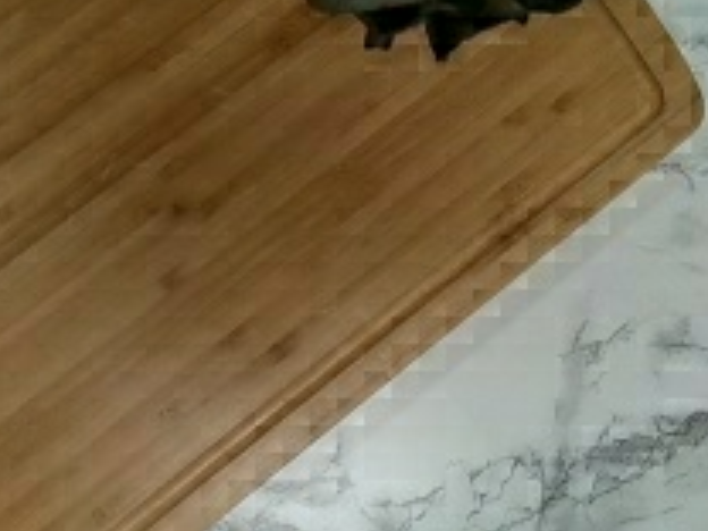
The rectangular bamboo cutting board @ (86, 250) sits 43.0 centimeters from the camera.
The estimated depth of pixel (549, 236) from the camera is 45.0 centimeters.
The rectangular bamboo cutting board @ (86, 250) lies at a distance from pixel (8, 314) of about 4.2 centimeters.
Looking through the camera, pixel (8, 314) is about 42.4 centimeters away.
